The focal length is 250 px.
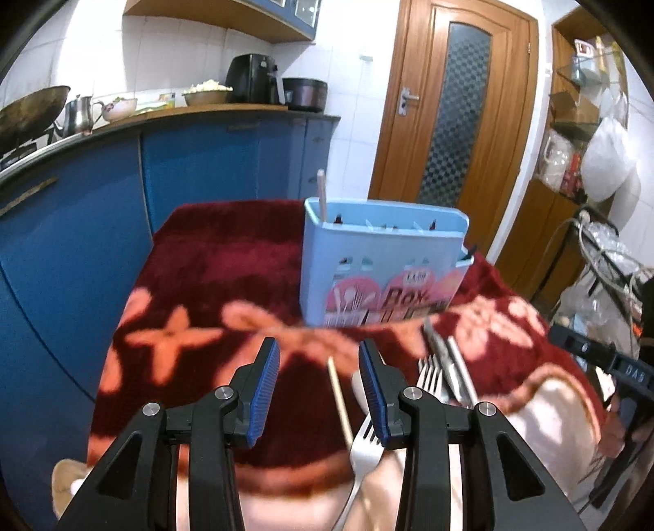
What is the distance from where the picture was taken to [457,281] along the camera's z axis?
26.2cm

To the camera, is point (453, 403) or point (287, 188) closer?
point (453, 403)

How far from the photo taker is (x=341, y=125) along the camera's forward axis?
1.322m

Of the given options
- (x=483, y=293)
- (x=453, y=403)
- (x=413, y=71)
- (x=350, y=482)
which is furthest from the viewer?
(x=413, y=71)

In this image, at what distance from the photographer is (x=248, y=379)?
0.087m

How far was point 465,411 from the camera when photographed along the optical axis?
0.225ft

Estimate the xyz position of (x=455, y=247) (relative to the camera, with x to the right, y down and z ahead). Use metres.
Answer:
(0.131, -0.032, 0.220)

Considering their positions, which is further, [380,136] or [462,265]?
[380,136]

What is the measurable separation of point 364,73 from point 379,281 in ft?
4.879

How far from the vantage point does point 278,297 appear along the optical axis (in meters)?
0.285

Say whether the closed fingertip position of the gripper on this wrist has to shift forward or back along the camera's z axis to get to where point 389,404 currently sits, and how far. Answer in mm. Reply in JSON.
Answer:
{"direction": "back", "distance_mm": 58}

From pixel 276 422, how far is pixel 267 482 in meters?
0.047

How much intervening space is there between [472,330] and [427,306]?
0.218ft

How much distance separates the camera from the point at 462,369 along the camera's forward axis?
206 mm

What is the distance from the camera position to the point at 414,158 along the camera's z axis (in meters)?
1.285

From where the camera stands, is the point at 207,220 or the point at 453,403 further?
the point at 207,220

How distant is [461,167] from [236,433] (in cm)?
158.5

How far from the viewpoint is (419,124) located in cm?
115.9

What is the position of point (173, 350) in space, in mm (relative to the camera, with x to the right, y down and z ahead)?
(-132, 63, 192)

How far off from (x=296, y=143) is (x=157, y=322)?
103.7 cm

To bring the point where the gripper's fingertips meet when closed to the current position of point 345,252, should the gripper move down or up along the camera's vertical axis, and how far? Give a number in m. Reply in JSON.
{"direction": "up", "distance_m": 0.056}

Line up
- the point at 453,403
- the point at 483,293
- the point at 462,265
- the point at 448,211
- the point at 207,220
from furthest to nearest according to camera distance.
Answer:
the point at 207,220, the point at 483,293, the point at 448,211, the point at 462,265, the point at 453,403

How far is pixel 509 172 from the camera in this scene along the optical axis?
3.515 ft

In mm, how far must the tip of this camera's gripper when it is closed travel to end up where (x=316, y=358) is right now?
88

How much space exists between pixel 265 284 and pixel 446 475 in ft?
0.883

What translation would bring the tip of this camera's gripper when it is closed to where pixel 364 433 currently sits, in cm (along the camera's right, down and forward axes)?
(3.1, 7.6, 2.5)

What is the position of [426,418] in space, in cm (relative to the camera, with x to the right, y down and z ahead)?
(3.2, 4.2, 6.3)
